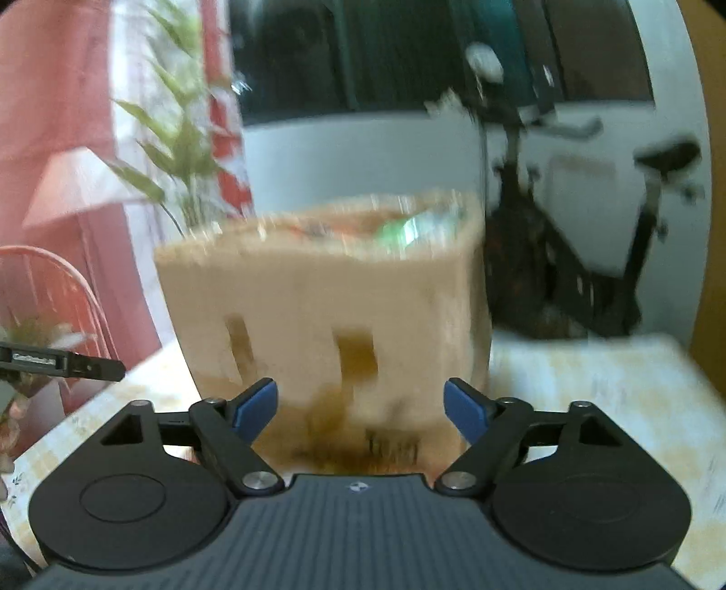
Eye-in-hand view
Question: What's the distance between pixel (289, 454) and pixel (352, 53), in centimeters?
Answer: Approx. 157.7 centimeters

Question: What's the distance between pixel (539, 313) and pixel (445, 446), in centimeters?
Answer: Approx. 121.8 centimeters

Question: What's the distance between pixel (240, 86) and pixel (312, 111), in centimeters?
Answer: Approx. 33.1 centimeters

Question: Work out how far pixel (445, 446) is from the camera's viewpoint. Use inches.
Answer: Approx. 8.9 inches

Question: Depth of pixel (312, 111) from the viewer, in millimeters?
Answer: Approx. 1260 millimeters

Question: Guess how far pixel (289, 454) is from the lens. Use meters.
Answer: Approx. 0.290 meters

